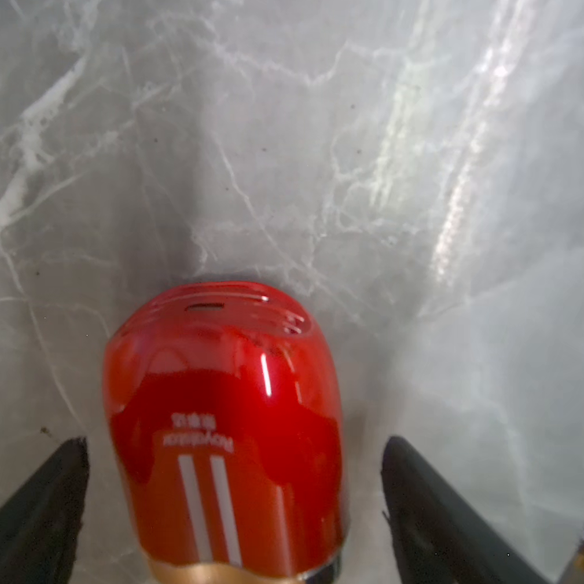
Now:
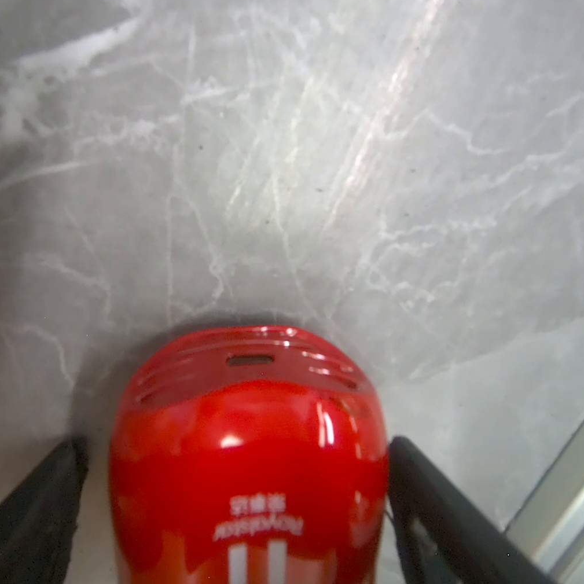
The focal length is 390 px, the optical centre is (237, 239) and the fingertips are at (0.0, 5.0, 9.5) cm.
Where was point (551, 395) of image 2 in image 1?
out of view
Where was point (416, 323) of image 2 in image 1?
[406, 258]
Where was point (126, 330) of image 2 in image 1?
[142, 299]
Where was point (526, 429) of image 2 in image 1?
out of view
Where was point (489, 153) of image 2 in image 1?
[436, 63]
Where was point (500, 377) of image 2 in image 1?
[537, 306]
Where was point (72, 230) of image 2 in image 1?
[86, 227]
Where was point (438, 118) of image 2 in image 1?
[362, 47]
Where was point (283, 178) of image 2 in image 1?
[229, 147]
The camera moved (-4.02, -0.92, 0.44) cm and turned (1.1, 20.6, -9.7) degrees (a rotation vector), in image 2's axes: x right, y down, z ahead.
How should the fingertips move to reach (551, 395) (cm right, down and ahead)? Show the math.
Same point in image 1: out of view, so can't triangulate
Depth: about 10.7 cm
Right of the camera: about 8.6 cm
Down from the camera: about 4.0 cm
From the fingertips = (right, down, depth) - fingertips = (8.6, 4.0, 10.7) - (0.0, 5.0, 9.5) = (8.6, -1.0, 1.2) cm
Would closing now pinch that exact spot? no
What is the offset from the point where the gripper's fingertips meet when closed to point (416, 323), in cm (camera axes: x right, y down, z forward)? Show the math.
Same point in image 1: (406, 258)
Lens distortion: small
Without the rotation = (406, 258) rotated by (-1.1, -20.6, 9.7) degrees = (251, 278)
Shift in x = 251 - 416 = -165 px
Pixels from centre = 251 - 237 = 14 px
Depth = (focal length * move right - pixels from centre * move ahead) / shift = (390 * (-4.02) - 14 * 0.44) / (-165) = (-1567.8 - 6.16) / (-165) = -1573.96 / (-165) = 9.5 cm
Right of the camera: about 4.4 cm
Down from the camera: about 1.9 cm
From the fingertips = (right, down, depth) - fingertips = (4.4, 1.9, 9.5) - (0.0, 5.0, 9.5) = (4.4, -3.1, 0.0) cm
Would closing now pinch that exact spot? no
